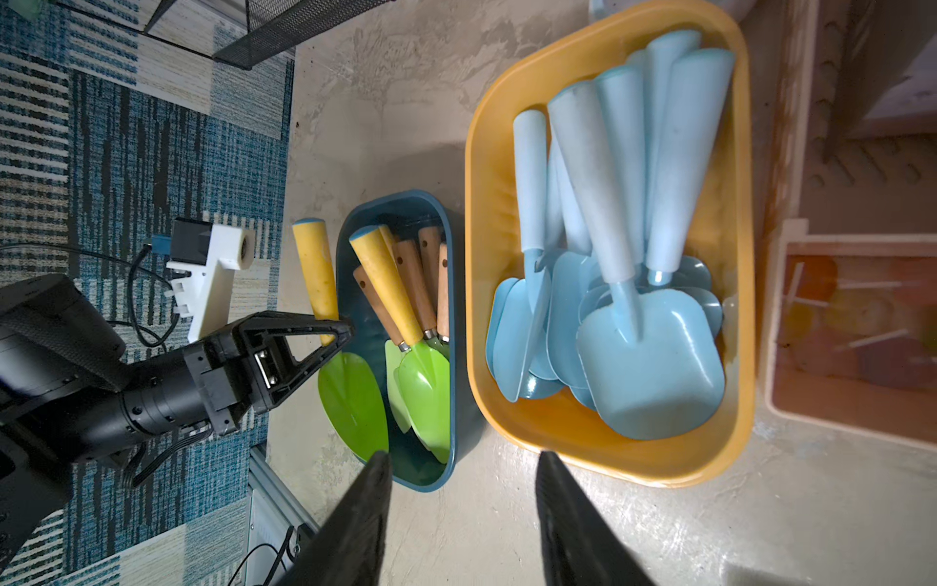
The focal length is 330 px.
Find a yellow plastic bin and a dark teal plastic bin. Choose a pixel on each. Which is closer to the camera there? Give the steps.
Yellow plastic bin: at (473, 228), depth ~ 25.1 cm
Dark teal plastic bin: at (402, 199), depth ~ 29.7 cm
Comparison: 25.1 < 29.7
Closer to the camera: yellow plastic bin
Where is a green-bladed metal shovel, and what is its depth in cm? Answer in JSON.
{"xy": [316, 274], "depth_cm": 27.5}
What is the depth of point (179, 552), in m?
0.606
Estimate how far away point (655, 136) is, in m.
0.181
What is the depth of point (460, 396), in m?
0.266
